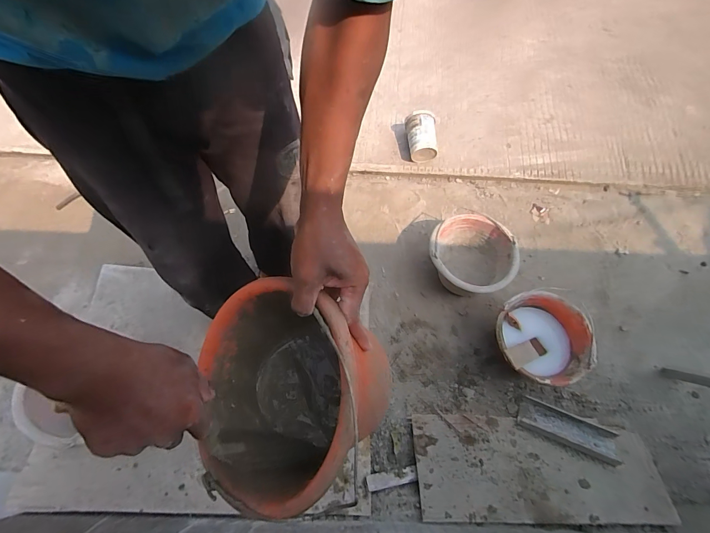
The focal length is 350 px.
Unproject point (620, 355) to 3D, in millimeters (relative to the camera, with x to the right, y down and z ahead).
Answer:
(828, 278, 1090)

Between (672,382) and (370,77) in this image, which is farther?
(672,382)

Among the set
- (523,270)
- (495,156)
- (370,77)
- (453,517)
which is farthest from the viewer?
(495,156)

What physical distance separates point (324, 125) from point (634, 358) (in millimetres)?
1275

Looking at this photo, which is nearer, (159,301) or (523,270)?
(159,301)

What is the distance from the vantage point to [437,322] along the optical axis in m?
1.09

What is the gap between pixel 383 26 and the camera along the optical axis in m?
0.33

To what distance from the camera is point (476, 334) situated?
1.10m

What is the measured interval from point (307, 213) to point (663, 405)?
1255 mm

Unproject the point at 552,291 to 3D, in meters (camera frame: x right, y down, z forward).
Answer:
(0.571, 0.073, 1.012)

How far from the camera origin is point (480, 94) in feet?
4.64

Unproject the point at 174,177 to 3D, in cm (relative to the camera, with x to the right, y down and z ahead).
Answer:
(-26.0, -12.9, 50.5)

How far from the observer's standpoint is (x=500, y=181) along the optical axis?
1.32 metres

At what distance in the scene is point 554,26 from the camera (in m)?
1.53

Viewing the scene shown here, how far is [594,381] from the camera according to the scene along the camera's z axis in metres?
1.02

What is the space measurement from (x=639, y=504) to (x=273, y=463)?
952 millimetres

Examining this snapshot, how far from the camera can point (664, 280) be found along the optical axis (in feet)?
4.10

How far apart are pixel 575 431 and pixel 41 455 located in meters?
1.36

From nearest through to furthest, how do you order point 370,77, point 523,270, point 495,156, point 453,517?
point 370,77 < point 453,517 < point 523,270 < point 495,156

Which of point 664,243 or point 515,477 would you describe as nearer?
point 515,477

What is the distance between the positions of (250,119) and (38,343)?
0.41 meters

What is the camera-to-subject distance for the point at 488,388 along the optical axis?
1.02 meters

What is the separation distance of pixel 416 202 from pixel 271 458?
39.49 inches
